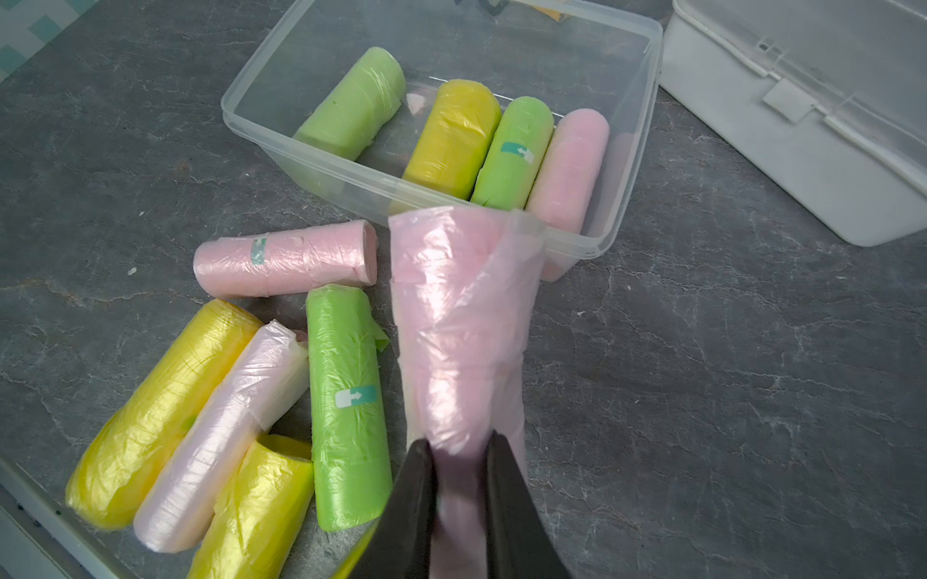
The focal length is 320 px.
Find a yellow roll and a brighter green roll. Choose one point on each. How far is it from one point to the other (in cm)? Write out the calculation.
Yellow roll: pixel (127, 455), depth ≈ 20.9 cm
Brighter green roll: pixel (345, 334), depth ≈ 22.8 cm
Difference across the image ≈ 15.2 cm
Depth difference = 22.8 − 20.9 = 1.9 cm
Total distance = √(difference across the image² + depth difference²) = √(15.2² + 1.9²) = 15.3 cm
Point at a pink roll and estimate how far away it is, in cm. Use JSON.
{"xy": [285, 262], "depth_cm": 25.1}
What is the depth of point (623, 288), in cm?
27.9
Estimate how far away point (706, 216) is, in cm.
29.8
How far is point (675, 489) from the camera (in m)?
0.23
